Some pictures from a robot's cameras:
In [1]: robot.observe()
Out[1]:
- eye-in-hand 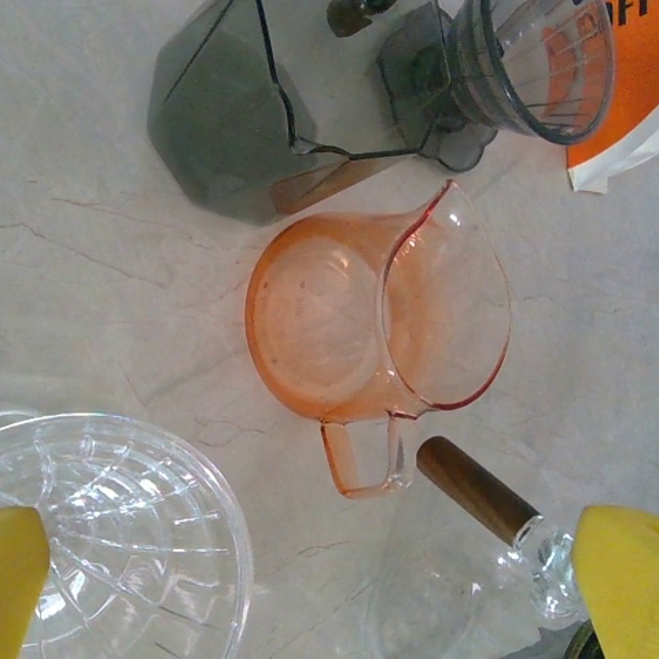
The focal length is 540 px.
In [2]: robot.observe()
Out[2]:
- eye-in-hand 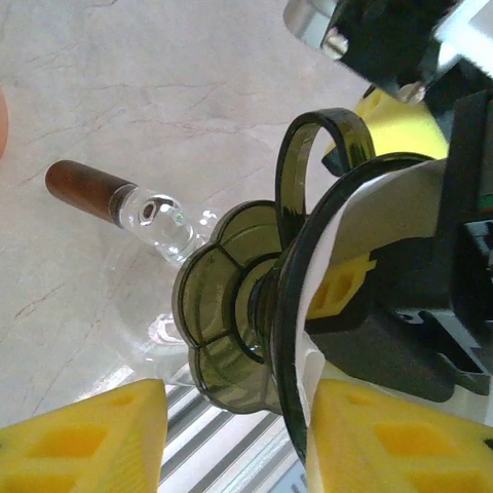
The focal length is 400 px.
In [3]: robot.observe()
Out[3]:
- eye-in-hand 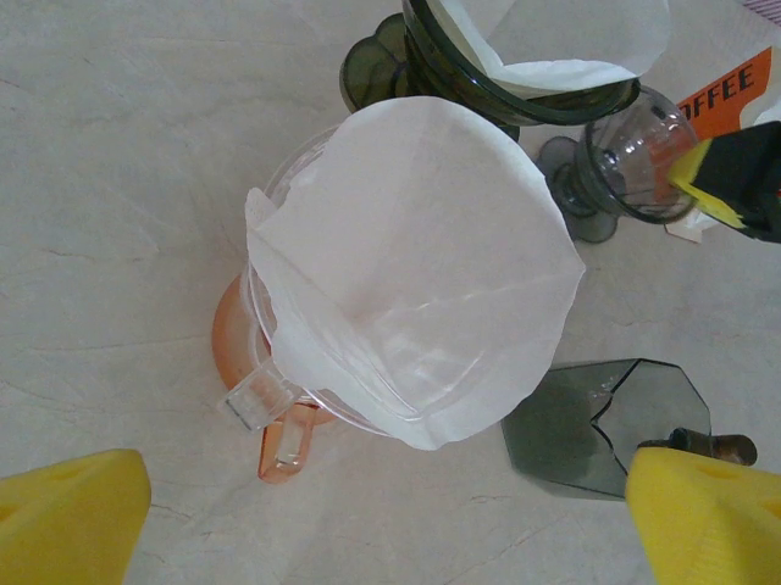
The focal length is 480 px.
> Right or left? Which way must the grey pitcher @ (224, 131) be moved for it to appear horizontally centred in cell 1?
Right.
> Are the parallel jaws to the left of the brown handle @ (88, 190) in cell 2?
No.
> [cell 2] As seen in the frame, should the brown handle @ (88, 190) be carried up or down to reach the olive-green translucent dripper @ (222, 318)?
Down.
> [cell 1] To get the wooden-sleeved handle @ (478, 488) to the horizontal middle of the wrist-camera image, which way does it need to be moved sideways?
Left.
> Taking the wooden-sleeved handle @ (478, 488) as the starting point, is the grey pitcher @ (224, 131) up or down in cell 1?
Up.
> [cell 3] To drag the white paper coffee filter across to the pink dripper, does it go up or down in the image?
Down.
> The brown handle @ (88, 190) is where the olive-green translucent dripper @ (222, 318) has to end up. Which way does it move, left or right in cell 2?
Left.
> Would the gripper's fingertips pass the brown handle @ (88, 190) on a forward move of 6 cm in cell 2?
No.
